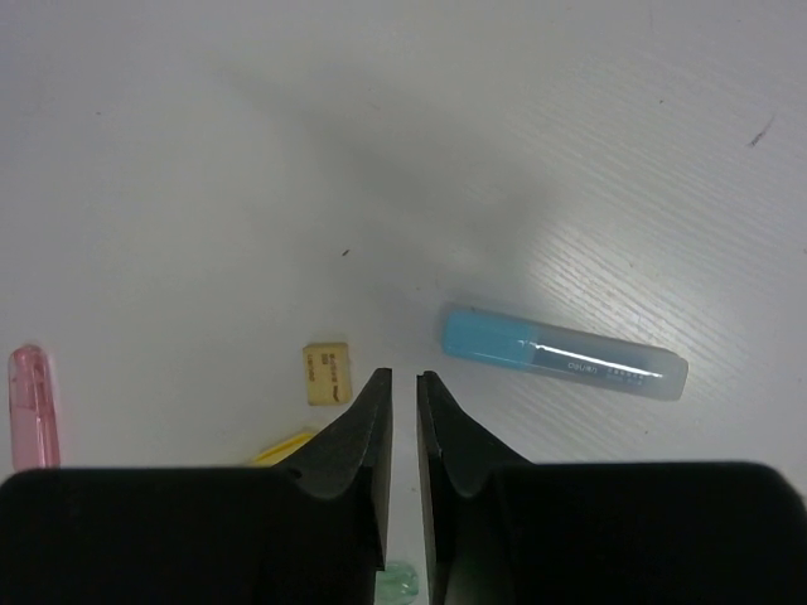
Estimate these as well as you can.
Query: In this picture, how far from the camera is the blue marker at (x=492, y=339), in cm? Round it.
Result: about 24 cm
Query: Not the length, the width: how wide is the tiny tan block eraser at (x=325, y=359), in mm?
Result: about 23 mm
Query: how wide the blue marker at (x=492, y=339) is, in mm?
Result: about 23 mm
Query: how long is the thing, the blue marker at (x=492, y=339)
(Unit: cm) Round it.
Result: about 12 cm
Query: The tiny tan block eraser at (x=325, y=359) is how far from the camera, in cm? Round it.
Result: about 27 cm
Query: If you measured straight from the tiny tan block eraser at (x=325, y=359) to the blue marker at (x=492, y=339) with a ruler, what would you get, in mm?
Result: about 89 mm
